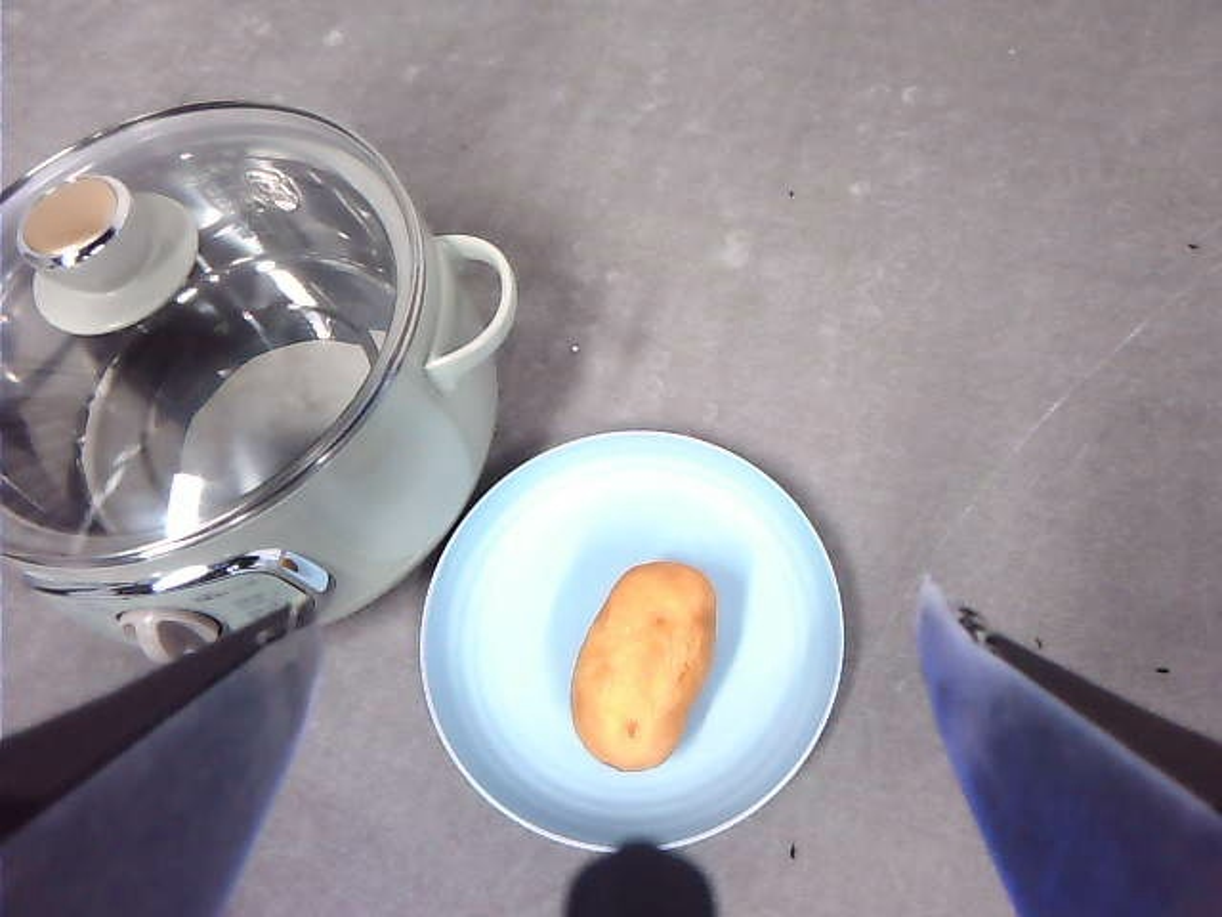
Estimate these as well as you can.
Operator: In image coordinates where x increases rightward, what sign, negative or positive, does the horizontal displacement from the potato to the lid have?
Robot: negative
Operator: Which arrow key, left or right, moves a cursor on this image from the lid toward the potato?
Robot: right
